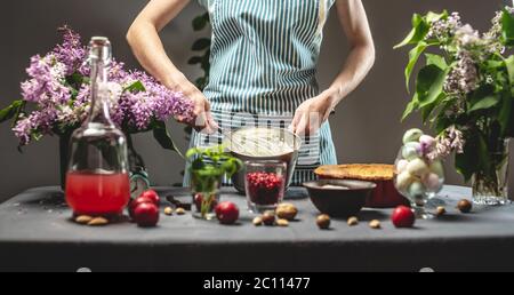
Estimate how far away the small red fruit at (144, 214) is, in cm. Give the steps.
Edges: (133, 214), (159, 214)
Physical size: about 4.3 cm
Size in pixels = 159 - 133 = 26 px
Focal length: about 1030 px
Distance = focal length * physical size / size in pixels = 1030 * 4.3 / 26 = 170.3 cm
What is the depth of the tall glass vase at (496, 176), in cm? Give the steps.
Edges: (503, 139), (502, 204)
Physical size: about 12.5 cm
Size in pixels = sqrt((503 - 502)^2 + (204 - 139)^2) = 65 px
Distance = focal length * physical size / size in pixels = 1030 * 12.5 / 65 = 198.1 cm
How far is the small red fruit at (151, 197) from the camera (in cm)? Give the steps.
Edges: (140, 194), (159, 204)
Physical size: about 3.8 cm
Size in pixels = sqrt((159 - 140)^2 + (204 - 194)^2) = 21 px
Distance = focal length * physical size / size in pixels = 1030 * 3.8 / 21 = 186.4 cm
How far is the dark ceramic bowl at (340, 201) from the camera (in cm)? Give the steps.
Edges: (303, 186), (376, 186)
Physical size: about 12.5 cm
Size in pixels = 376 - 303 = 73 px
Distance = focal length * physical size / size in pixels = 1030 * 12.5 / 73 = 176.4 cm
